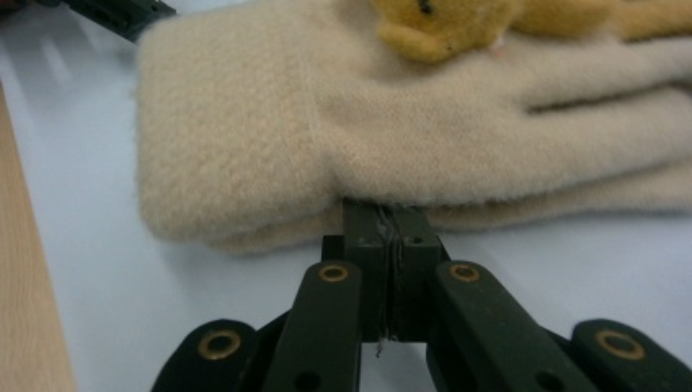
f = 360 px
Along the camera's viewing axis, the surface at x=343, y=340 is 5.5 cm out.
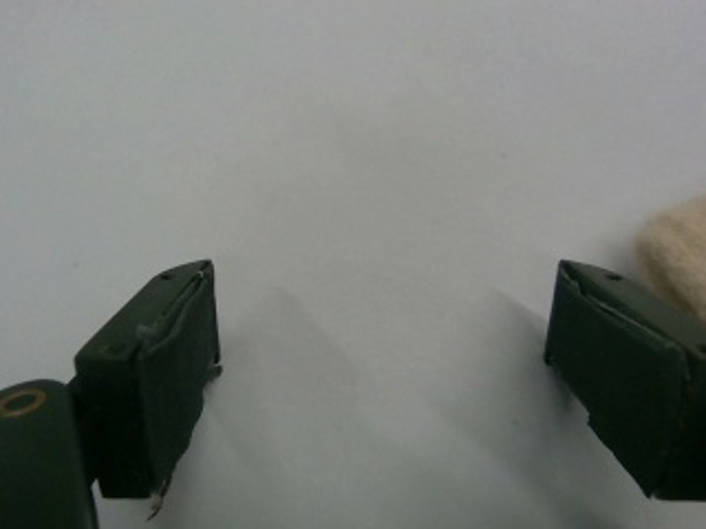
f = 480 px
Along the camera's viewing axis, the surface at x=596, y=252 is 11.9 cm out.
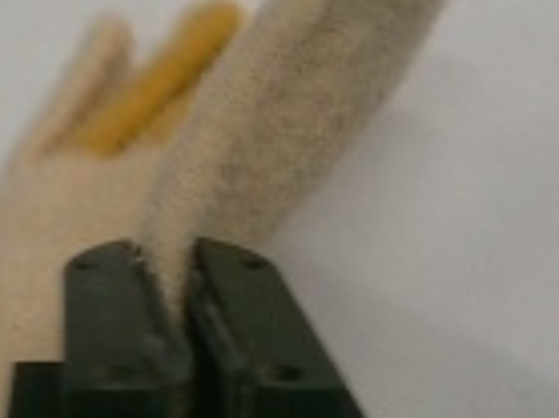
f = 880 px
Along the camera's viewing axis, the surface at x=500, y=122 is 20.2 cm out.
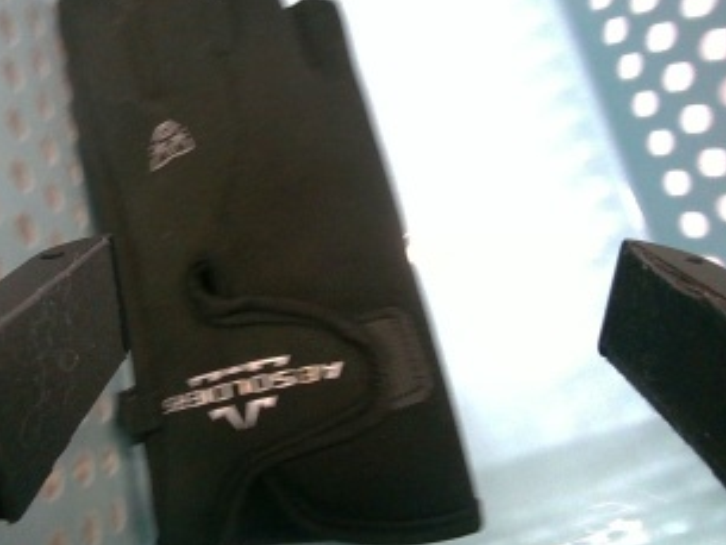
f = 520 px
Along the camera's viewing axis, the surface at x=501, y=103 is 20.1 cm out.
